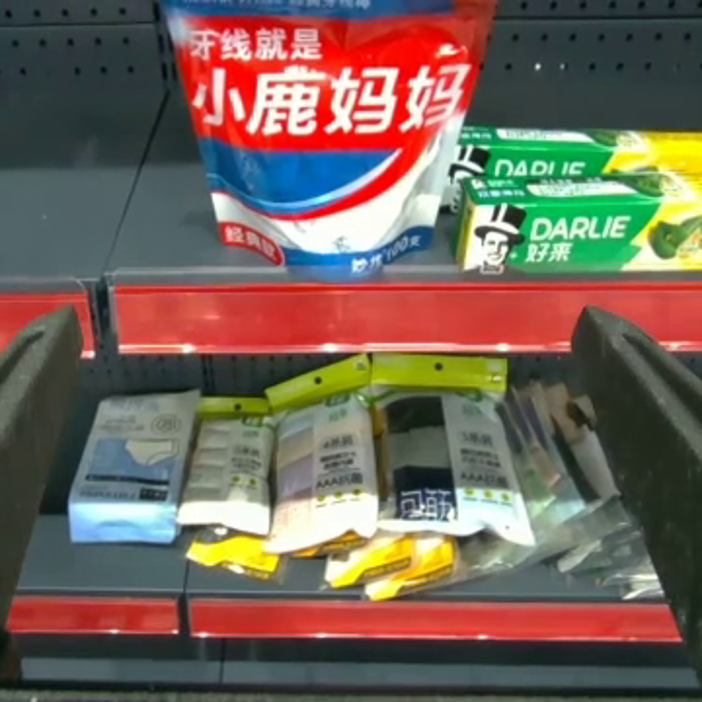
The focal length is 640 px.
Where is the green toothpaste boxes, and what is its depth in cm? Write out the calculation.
Pixel: (611, 195)
Endpoints: (640, 174), (642, 270)
Span in the image = sqrt((642 - 640)^2 + (270 - 174)^2) = 96 px
Physical span: about 5.3 cm
Depth = focal length * physical span / span in the image = 640 * 5.3 / 96 = 35.3 cm
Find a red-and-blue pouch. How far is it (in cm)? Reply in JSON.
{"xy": [324, 127], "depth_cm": 30.2}
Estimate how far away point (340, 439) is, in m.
0.720
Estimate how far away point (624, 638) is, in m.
0.707
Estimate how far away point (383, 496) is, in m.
0.668
